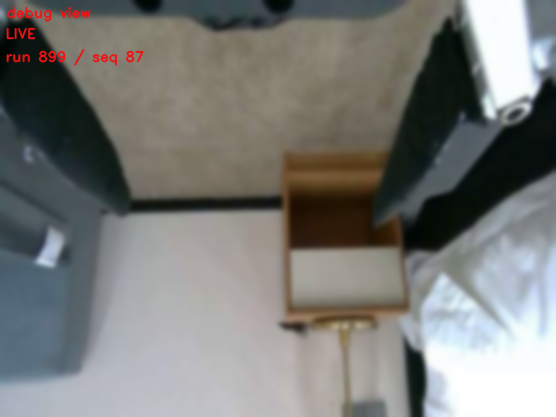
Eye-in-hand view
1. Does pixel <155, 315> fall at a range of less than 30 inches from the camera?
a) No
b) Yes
a
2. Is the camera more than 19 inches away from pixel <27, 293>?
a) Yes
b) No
a
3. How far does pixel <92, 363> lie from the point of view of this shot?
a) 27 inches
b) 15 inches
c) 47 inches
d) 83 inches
c
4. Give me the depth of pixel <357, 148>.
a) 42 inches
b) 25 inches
a
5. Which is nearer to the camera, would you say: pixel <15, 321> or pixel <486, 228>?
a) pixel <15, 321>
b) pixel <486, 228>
b
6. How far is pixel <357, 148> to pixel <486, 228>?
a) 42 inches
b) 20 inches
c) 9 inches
b
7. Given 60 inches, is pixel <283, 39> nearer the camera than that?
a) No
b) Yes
b
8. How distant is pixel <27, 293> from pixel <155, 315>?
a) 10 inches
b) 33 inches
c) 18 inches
c
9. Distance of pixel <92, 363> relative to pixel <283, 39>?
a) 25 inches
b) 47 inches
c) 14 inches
b
